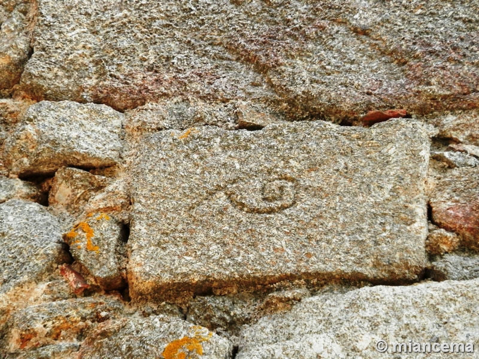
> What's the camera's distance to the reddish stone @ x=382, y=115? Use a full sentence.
Judging by eye, the reddish stone @ x=382, y=115 is 1252 mm from the camera.
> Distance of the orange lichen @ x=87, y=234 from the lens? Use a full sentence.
The depth of the orange lichen @ x=87, y=234 is 1150 mm.
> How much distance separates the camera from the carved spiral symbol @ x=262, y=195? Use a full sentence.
The camera sees the carved spiral symbol @ x=262, y=195 at a depth of 1156 mm.
